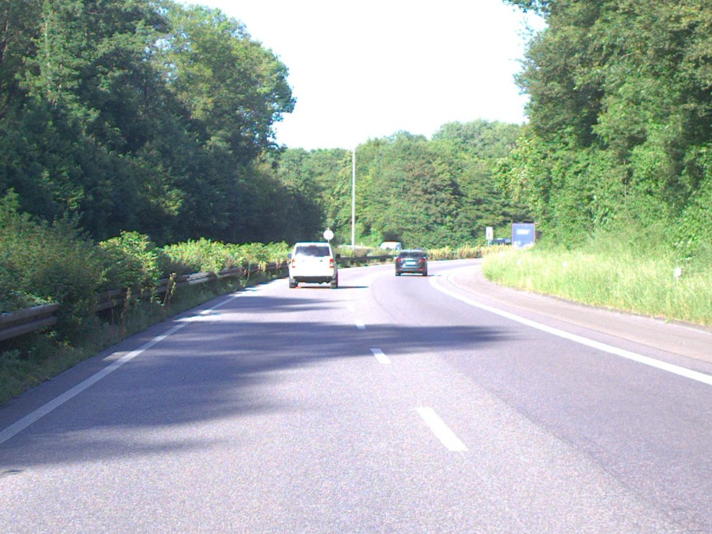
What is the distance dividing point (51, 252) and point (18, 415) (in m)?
11.1

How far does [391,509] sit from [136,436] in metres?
4.92

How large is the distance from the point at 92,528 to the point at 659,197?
211 feet

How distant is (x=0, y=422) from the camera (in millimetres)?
17741

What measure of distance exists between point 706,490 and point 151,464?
3.91 m

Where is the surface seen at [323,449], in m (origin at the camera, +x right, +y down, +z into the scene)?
(-0.24, 1.38, 15.65)

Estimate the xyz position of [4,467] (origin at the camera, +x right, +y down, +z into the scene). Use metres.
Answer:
(-2.43, 1.37, 14.08)

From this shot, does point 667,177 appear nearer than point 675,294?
No

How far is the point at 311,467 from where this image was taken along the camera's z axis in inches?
565

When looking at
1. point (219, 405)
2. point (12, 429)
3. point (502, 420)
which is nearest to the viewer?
point (12, 429)

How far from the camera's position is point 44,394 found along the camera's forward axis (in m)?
21.2

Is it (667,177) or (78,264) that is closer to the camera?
(78,264)

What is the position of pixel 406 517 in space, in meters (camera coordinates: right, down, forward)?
(0.29, 1.42, 11.70)

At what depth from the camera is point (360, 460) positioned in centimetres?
1479

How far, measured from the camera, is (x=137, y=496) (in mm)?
12553

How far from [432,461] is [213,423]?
3.56 m

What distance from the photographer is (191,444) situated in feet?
52.4

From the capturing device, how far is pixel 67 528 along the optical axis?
36.8ft

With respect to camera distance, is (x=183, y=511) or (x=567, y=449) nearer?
(x=183, y=511)

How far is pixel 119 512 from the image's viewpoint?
38.7 ft

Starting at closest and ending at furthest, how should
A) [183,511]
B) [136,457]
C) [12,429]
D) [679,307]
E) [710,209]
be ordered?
[183,511], [136,457], [12,429], [679,307], [710,209]

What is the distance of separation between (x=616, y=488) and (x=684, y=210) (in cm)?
5614

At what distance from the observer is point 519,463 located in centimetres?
1463
